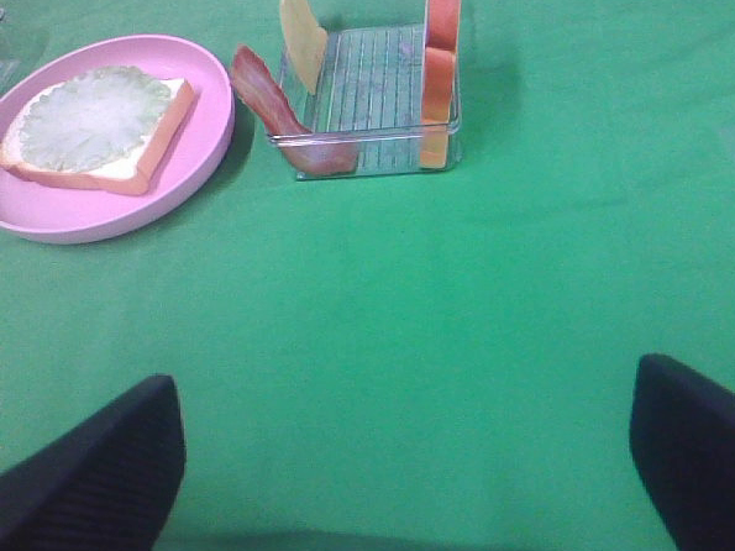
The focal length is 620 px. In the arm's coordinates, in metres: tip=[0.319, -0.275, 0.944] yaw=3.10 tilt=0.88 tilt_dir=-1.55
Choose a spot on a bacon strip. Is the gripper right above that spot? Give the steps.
Bacon strip: at (253, 84)
Going straight down, the gripper lands at: (414, 524)
Offset right in the picture ≈ -0.098 m
Offset up in the picture ≈ 0.256 m
Picture right, in the arm's axes = (cos(yaw), sin(yaw)) = (cos(3.10), sin(3.10)) = (-0.999, 0.042)
Picture up, in the arm's axes = (-sin(yaw), cos(yaw)) = (-0.042, -0.999)
Move = offset right · picture right + offset up · picture up = -0.098 · (-0.999, 0.042) + 0.256 · (-0.042, -0.999) = (0.087, -0.260) m
Target = tip + move = (0.319, -0.275) + (0.087, -0.260) = (0.406, -0.535) m
Length of the move = √(0.087² + (-0.260)²) = 0.274 m
Lined up (within 0.02 m)? 0.274 ≥ 0.02, so no
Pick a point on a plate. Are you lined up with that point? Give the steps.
Plate: at (42, 214)
Going straight down, the gripper lands at: (414, 524)
Offset right in the picture ≈ -0.262 m
Offset up in the picture ≈ 0.210 m
Picture right, in the arm's axes = (cos(yaw), sin(yaw)) = (cos(3.10), sin(3.10)) = (-0.999, 0.042)
Picture up, in the arm's axes = (-sin(yaw), cos(yaw)) = (-0.042, -0.999)
Move = offset right · picture right + offset up · picture up = -0.262 · (-0.999, 0.042) + 0.210 · (-0.042, -0.999) = (0.253, -0.221) m
Target = tip + move = (0.319, -0.275) + (0.253, -0.221) = (0.572, -0.496) m
Length of the move = √(0.253² + (-0.221)²) = 0.336 m
Lined up (within 0.02 m)? 0.336 ≥ 0.02, so no
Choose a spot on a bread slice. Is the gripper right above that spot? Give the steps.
Bread slice: at (127, 174)
Going straight down, the gripper lands at: (414, 524)
Offset right in the picture ≈ -0.196 m
Offset up in the picture ≈ 0.228 m
Picture right, in the arm's axes = (cos(yaw), sin(yaw)) = (cos(3.10), sin(3.10)) = (-0.999, 0.042)
Picture up, in the arm's axes = (-sin(yaw), cos(yaw)) = (-0.042, -0.999)
Move = offset right · picture right + offset up · picture up = -0.196 · (-0.999, 0.042) + 0.228 · (-0.042, -0.999) = (0.186, -0.236) m
Target = tip + move = (0.319, -0.275) + (0.186, -0.236) = (0.505, -0.511) m
Length of the move = √(0.186² + (-0.236)²) = 0.300 m
Lined up (within 0.02 m)? 0.300 ≥ 0.02, so no
